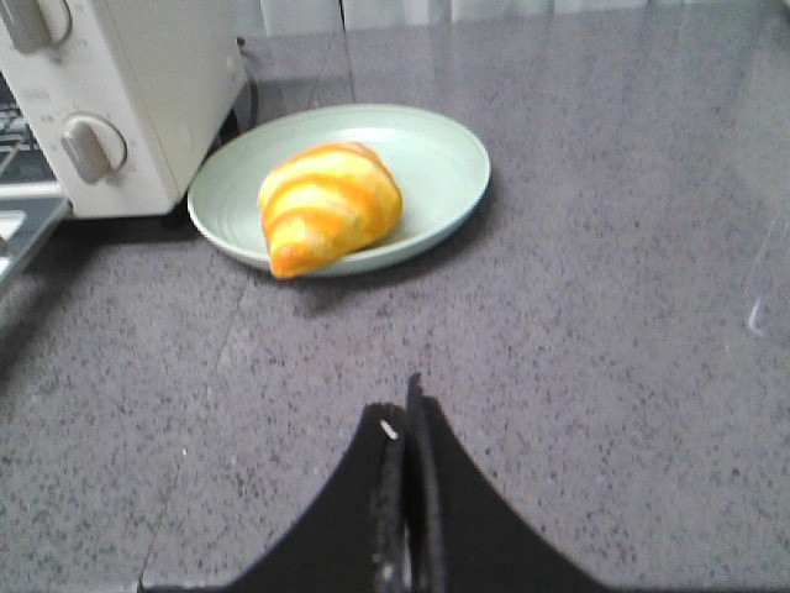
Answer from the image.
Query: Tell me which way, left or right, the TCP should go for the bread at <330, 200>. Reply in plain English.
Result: Measured against the claw, the bread at <330, 200> lies left.
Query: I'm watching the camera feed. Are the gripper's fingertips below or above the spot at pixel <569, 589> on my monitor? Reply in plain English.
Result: The gripper's fingertips appear above the spot at pixel <569, 589> in the 2D image.
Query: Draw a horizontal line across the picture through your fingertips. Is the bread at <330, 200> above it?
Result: Yes.
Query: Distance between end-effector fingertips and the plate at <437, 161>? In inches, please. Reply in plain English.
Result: Right now, the plate at <437, 161> is 13.2 inches from the gripper tips.
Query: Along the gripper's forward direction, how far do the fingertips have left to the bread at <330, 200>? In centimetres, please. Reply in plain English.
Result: Depth-wise, along the approach, the bread at <330, 200> lies in front of the fingers by 21.2 centimetres.
